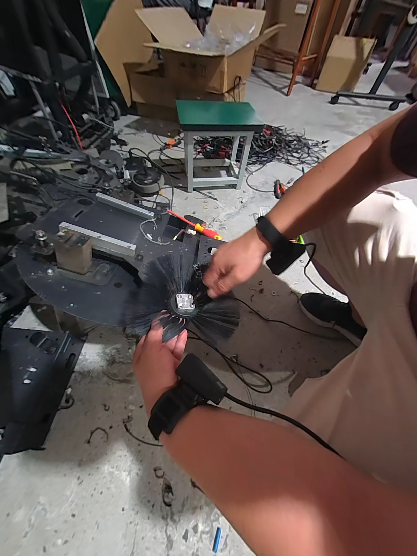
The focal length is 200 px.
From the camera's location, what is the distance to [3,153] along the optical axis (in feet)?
2.240

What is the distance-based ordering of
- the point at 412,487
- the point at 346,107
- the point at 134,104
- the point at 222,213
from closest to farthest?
1. the point at 412,487
2. the point at 222,213
3. the point at 134,104
4. the point at 346,107

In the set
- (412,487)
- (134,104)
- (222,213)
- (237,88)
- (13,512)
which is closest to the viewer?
(412,487)

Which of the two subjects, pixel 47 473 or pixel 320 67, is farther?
pixel 320 67

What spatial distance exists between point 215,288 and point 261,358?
377 mm

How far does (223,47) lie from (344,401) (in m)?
1.773

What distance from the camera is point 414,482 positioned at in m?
0.197

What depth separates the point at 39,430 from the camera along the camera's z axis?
46.3 cm

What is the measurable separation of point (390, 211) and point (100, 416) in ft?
2.626

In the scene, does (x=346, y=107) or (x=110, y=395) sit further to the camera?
(x=346, y=107)

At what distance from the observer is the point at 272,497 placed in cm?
16.5

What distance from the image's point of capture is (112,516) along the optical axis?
1.400 feet

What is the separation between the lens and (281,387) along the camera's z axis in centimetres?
56.6

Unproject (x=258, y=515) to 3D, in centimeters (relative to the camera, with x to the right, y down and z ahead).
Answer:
(4.1, 19.5, 16.2)

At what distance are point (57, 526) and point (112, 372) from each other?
0.296m

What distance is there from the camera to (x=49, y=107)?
92.4cm

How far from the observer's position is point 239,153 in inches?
46.37

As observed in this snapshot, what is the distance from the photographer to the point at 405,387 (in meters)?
0.258

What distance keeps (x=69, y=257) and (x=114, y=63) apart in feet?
4.876

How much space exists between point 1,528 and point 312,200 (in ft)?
2.870

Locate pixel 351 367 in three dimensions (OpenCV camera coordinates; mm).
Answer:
(219, 137, 302)

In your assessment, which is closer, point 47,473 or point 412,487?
point 412,487

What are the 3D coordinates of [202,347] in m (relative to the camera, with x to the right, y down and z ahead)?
(-0.020, 0.212, 0.607)
